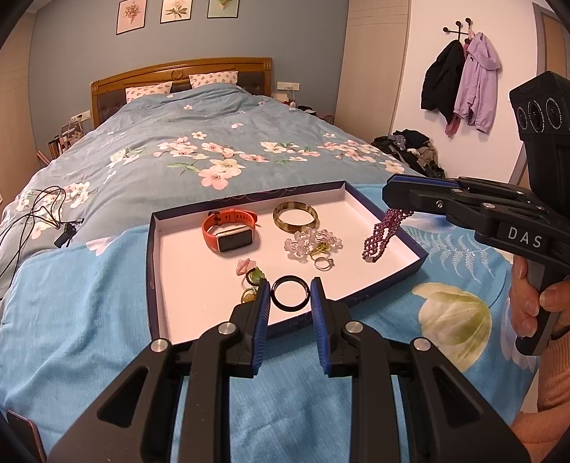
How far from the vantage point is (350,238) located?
29.2cm

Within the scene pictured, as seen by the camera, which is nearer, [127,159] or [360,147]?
[127,159]

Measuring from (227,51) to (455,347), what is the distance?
240.8cm

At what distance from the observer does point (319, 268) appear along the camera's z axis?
0.246 metres

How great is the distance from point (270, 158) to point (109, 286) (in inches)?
23.57

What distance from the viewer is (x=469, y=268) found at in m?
0.255

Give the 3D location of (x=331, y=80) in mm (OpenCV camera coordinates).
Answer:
(520, -1723, 2131)

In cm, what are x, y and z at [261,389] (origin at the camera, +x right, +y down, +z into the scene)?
(-1.9, 12.3, 14.4)

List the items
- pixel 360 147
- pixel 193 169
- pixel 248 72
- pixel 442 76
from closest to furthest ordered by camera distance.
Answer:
pixel 193 169, pixel 360 147, pixel 442 76, pixel 248 72

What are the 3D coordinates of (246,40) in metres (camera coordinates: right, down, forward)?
(-0.381, -1.809, 1.559)

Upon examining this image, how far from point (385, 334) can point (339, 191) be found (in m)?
0.238

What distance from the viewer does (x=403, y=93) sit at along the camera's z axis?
4.863 ft

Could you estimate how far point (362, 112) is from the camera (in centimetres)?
200.7

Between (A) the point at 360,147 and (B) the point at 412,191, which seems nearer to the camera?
(B) the point at 412,191

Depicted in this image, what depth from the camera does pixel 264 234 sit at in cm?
28.4

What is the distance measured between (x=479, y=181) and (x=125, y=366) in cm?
32.5

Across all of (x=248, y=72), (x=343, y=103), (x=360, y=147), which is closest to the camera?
(x=360, y=147)

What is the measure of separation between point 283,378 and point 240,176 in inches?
18.13

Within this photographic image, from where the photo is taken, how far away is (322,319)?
0.281 feet

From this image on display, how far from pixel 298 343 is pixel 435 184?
0.162 metres

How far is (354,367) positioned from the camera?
6.5cm

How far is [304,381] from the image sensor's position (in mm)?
152

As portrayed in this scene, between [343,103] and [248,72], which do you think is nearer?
[248,72]
